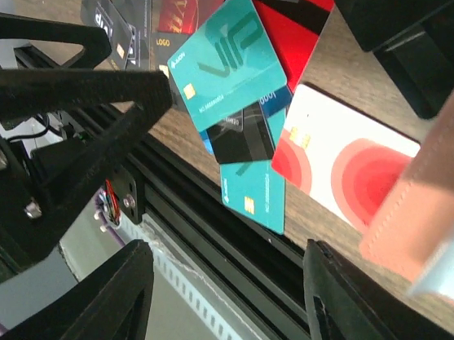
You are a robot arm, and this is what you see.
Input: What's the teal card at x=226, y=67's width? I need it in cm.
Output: 5.4 cm
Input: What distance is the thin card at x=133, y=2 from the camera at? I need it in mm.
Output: 235 mm
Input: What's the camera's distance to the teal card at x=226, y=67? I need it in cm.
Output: 18.4 cm
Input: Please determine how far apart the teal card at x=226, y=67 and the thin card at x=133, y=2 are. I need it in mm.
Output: 105 mm
